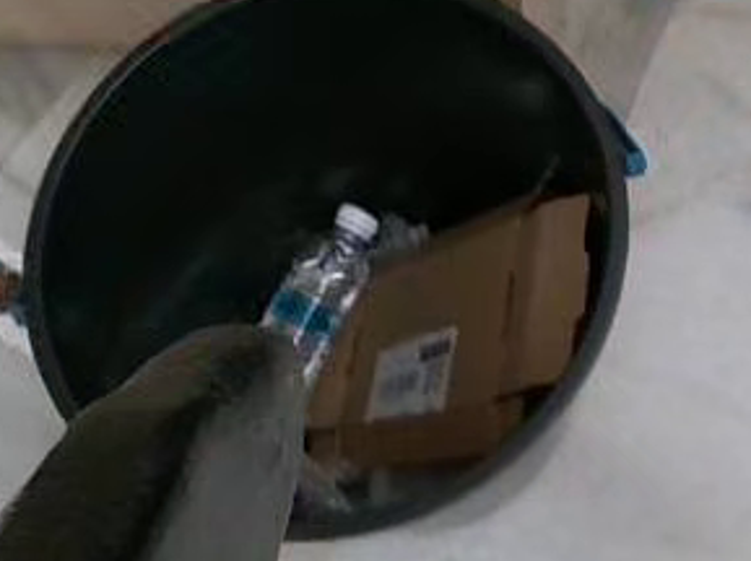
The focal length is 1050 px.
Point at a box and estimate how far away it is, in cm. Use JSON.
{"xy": [463, 320], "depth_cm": 60.5}
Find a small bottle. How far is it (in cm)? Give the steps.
Position in the image: (320, 292)
Edges: (289, 275), (352, 307)
Apparent span = √((352 - 289)² + (307 - 275)²) = 71 px
Physical span ≈ 4.8 cm
Distance from the camera = focal length · physical span / apparent span = 1050 · 4.8 / 71 = 71.0 cm
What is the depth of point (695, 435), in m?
0.70
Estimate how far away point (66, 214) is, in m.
0.52
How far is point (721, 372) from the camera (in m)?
0.72
